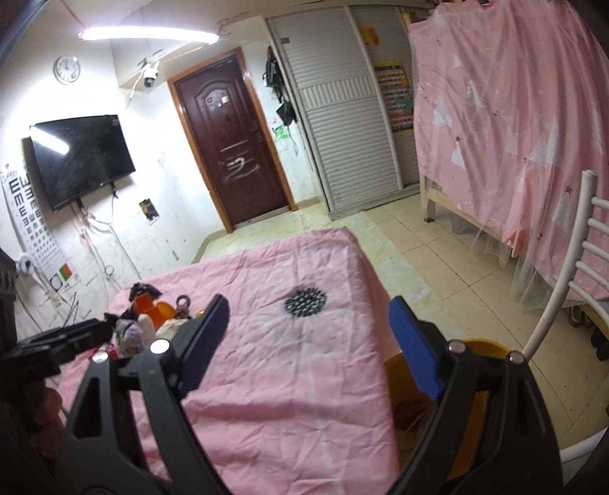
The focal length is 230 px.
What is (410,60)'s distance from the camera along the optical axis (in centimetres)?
160.8

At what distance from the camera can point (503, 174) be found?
2.650 ft

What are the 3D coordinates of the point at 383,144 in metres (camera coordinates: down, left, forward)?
(-0.872, -0.679, 1.936)

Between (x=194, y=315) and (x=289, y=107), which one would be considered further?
(x=289, y=107)

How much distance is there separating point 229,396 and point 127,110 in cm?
247.6

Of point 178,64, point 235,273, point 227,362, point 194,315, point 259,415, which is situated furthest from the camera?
point 178,64

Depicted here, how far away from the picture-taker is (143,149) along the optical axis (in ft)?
5.652

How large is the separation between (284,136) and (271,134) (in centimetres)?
14.3

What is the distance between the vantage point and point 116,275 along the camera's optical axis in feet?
3.653

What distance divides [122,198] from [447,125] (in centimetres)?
227.3

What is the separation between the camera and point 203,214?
103.84 inches

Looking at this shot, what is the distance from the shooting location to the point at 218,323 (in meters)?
0.095

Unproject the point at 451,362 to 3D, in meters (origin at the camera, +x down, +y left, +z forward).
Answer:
(0.044, -0.051, 0.064)

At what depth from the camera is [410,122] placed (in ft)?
6.242

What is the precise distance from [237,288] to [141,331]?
0.512 feet

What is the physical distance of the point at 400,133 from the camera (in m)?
1.940

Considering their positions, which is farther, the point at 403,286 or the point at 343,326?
the point at 403,286
